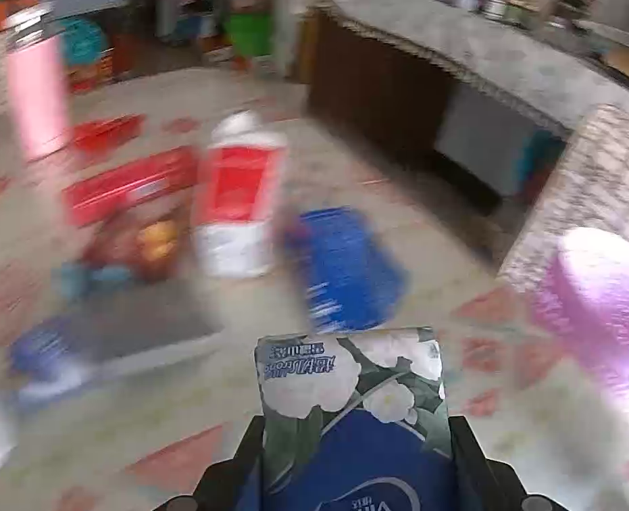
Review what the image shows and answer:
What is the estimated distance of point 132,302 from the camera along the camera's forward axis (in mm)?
241

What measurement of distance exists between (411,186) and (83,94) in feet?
5.041

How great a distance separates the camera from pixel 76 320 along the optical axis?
220 millimetres

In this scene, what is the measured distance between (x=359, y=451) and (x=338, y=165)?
380 millimetres

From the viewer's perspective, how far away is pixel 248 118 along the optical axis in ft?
1.113

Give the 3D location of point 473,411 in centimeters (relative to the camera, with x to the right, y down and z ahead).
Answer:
(10.0, 9.8, 23.6)

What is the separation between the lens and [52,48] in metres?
0.364

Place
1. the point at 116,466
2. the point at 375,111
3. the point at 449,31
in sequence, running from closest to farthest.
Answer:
the point at 116,466, the point at 449,31, the point at 375,111

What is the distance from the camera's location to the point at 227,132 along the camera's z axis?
32.3 centimetres

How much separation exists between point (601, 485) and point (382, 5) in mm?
1469

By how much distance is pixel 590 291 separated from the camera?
43.9cm

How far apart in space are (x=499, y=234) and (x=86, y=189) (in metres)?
1.209

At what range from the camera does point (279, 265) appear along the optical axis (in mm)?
320

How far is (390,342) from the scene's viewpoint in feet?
0.368

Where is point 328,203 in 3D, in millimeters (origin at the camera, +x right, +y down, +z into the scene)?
(12, -48, 387)

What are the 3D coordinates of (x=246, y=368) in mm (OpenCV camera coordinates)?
(-43, 69, 250)

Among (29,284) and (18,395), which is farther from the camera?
(29,284)

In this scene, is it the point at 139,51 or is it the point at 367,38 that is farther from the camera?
the point at 139,51

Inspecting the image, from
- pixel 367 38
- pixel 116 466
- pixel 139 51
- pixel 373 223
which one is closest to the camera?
pixel 116 466

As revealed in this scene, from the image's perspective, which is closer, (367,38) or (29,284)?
(29,284)

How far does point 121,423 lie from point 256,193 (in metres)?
0.172

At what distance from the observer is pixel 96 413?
0.702 ft

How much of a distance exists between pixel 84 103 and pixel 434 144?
170.2cm
